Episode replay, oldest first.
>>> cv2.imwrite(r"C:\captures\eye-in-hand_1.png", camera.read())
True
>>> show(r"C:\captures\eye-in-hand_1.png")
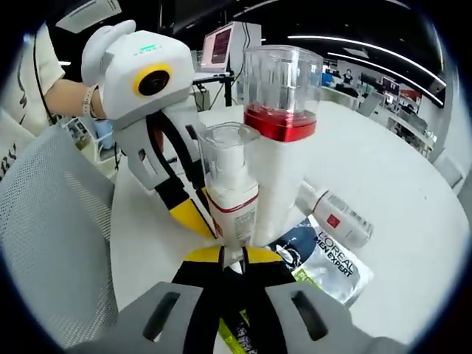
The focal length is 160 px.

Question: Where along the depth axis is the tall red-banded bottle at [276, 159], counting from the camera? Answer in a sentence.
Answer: The tall red-banded bottle at [276, 159] is at a depth of 0.083 m.

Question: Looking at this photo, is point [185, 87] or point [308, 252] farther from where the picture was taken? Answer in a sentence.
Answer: Of point [185, 87] and point [308, 252], the camera is farther from point [308, 252].

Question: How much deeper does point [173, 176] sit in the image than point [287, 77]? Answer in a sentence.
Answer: From the viewpoint, point [173, 176] is farther than point [287, 77] by approximately 0.060 m.

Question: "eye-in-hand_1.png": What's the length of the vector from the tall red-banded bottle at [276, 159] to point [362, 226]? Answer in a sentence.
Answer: The direct distance between the tall red-banded bottle at [276, 159] and point [362, 226] works out to 0.139 m.

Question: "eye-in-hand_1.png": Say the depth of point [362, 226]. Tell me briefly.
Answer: From the lens, point [362, 226] is about 0.122 m away.

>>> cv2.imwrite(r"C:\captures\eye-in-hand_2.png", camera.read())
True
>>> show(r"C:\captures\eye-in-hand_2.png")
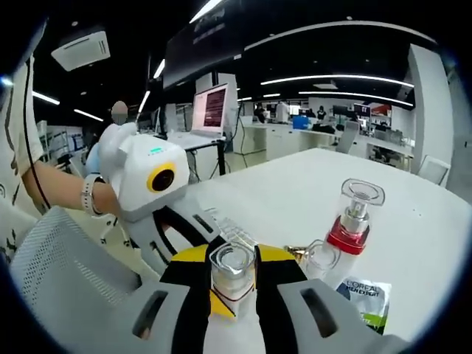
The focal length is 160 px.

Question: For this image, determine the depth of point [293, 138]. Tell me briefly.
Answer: The camera's distance to point [293, 138] comes out to 2.425 m.

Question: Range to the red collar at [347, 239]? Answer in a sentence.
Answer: The red collar at [347, 239] appears at a camera distance of 0.090 m.

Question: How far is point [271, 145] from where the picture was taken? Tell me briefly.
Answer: Point [271, 145] lies at roughly 2.894 m from the camera.

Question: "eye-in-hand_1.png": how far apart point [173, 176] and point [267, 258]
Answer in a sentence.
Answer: The real-world distance between point [173, 176] and point [267, 258] is approximately 0.094 m.

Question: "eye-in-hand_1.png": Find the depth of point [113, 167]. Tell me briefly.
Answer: The z-distance from the camera to point [113, 167] is 1.104 m.

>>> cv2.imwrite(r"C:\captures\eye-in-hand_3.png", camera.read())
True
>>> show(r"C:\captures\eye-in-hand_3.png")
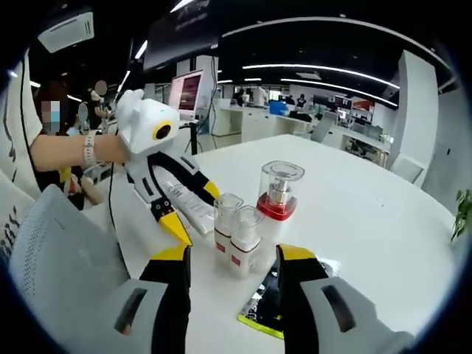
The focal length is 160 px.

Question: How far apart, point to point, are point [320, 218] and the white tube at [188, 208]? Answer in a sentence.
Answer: Measured point to point, point [320, 218] and the white tube at [188, 208] are 0.297 m apart.

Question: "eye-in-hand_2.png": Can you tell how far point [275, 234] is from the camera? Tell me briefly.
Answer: The camera is separated from point [275, 234] by 0.285 m.

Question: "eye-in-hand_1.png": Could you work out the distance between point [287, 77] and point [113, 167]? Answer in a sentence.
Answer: A straight line from point [287, 77] to point [113, 167] would be 1.525 m long.

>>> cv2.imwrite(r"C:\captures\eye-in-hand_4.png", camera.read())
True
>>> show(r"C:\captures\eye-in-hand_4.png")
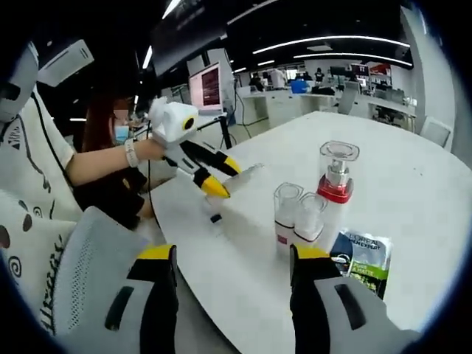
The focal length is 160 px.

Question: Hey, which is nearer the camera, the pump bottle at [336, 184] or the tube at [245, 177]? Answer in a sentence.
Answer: Looking at the pump bottle at [336, 184] and the tube at [245, 177], what sits nearer the lens is the pump bottle.

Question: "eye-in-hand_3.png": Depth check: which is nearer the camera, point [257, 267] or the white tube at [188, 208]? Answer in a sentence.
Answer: Measured from the camera, the closer of point [257, 267] and the white tube at [188, 208] is point [257, 267].

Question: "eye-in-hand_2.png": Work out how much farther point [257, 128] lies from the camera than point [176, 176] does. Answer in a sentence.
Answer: Relative to the camera, point [257, 128] is deeper than point [176, 176] by 3.465 m.

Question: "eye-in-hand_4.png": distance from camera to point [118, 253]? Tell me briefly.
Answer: In camera coordinates, point [118, 253] has a depth of 0.156 m.

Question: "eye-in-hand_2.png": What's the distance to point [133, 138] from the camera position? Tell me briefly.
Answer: In camera coordinates, point [133, 138] has a depth of 0.115 m.

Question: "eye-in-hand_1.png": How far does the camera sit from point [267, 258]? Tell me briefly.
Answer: The camera is separated from point [267, 258] by 0.087 m.

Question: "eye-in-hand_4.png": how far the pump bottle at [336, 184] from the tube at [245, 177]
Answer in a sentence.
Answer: The Euclidean distance from the pump bottle at [336, 184] to the tube at [245, 177] measures 0.142 m.

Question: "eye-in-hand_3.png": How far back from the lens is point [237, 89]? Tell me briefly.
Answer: The camera depth at point [237, 89] is 4.718 m.

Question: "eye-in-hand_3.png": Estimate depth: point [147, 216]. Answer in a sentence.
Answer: From where the picture was taken, point [147, 216] is about 0.302 m away.

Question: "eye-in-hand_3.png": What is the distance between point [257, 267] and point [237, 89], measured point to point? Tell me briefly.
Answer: Straight-line distance, point [257, 267] to point [237, 89]: 5.494 m.

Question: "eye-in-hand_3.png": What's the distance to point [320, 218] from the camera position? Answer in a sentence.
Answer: Relative to the camera, point [320, 218] sits at a depth of 0.313 m.

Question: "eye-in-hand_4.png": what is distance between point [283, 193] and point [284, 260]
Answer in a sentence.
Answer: In the real scene, point [283, 193] and point [284, 260] are separated by 0.122 m, point to point.

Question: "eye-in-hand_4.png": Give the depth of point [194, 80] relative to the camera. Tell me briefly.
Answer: In camera coordinates, point [194, 80] has a depth of 0.723 m.

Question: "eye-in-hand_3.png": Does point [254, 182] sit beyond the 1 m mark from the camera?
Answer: Nope.

